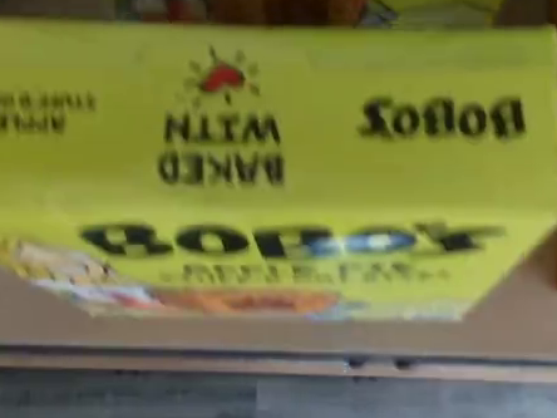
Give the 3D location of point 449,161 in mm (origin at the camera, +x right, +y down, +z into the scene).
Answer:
(39, -11, 170)

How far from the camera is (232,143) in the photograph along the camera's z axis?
0.17 m

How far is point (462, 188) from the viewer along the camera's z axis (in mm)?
169

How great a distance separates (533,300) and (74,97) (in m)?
0.21

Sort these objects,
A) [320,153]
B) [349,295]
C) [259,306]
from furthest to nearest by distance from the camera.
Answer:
[259,306]
[349,295]
[320,153]

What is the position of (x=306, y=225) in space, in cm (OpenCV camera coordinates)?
(0.7, 0.4, 17.7)

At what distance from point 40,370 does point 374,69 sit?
966 millimetres

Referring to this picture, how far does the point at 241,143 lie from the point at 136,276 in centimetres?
7.4

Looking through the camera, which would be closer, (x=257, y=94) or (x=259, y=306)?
(x=257, y=94)

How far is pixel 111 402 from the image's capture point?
102.4cm

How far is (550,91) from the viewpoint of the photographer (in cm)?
17.2

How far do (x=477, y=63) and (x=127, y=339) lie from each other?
20.1 cm

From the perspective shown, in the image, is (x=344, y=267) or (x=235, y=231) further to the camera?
(x=344, y=267)

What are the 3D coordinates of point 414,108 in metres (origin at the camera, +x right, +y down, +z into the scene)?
(0.031, -0.023, 0.173)

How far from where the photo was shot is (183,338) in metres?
0.32

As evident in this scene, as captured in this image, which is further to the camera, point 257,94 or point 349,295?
point 349,295

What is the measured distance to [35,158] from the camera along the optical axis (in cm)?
17.6

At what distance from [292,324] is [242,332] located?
0.02m

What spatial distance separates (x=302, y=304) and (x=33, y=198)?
0.12 metres

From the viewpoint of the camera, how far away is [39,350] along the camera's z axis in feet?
1.16

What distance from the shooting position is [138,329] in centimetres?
31.9

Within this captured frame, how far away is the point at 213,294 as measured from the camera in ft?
0.83

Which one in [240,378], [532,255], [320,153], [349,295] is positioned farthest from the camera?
[240,378]
